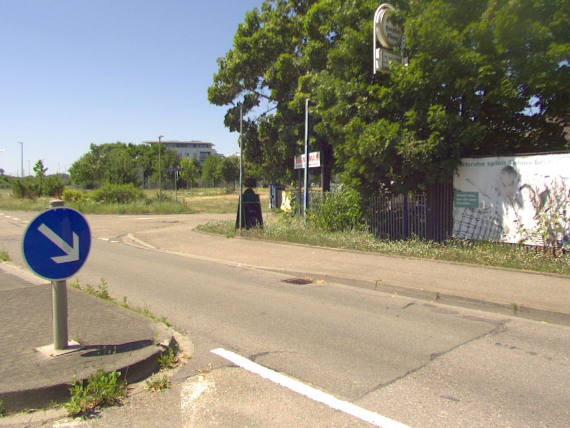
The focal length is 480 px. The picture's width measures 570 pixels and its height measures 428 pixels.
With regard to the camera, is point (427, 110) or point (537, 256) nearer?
point (537, 256)

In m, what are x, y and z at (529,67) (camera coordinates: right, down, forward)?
(4.62, -2.68, 9.00)

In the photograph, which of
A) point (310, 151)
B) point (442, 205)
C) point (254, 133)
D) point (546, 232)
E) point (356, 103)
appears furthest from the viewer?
point (254, 133)

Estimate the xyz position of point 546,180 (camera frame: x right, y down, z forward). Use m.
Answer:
(4.85, -0.61, 8.97)

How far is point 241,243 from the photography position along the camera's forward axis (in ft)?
42.9

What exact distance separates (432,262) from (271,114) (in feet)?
44.1

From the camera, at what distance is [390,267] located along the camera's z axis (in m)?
9.07

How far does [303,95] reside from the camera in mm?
16405

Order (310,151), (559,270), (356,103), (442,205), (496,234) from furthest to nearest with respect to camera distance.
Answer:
(310,151), (356,103), (442,205), (496,234), (559,270)

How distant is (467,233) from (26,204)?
40953 mm

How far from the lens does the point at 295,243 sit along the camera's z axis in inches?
485

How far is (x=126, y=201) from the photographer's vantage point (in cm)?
3443

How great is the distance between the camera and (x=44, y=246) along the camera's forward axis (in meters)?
14.0

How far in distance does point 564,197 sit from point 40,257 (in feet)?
37.3

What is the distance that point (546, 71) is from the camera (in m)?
8.71

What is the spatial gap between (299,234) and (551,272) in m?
7.30

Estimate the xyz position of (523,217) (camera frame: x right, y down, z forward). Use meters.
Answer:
(4.56, 0.06, 9.28)

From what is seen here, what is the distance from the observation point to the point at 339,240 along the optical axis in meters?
13.1

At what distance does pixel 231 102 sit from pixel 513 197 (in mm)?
13920

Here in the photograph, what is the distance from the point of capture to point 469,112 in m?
10.8

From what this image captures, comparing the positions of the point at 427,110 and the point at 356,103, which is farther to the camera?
the point at 356,103

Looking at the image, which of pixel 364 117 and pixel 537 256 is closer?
pixel 537 256

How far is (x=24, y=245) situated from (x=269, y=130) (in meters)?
11.2
